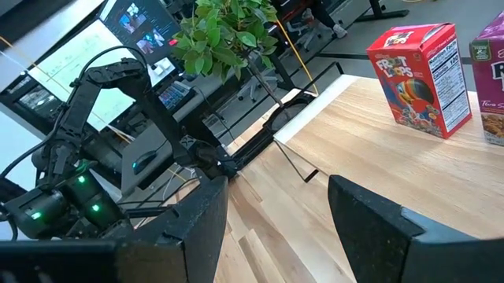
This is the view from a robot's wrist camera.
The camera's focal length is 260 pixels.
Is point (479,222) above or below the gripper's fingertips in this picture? Point (479,222) appears below the gripper's fingertips in the picture.
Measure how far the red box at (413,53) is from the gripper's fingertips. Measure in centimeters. The red box at (413,53) is 22.3 cm away.
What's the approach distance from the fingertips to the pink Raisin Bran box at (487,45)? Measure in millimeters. Estimated 116 mm.
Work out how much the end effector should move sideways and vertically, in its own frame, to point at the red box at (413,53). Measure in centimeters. Go 14.1 cm right and 4.9 cm up.
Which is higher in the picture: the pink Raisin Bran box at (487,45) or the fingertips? The pink Raisin Bran box at (487,45) is higher in the picture.
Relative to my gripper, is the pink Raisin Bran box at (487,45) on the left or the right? Confirmed: right.
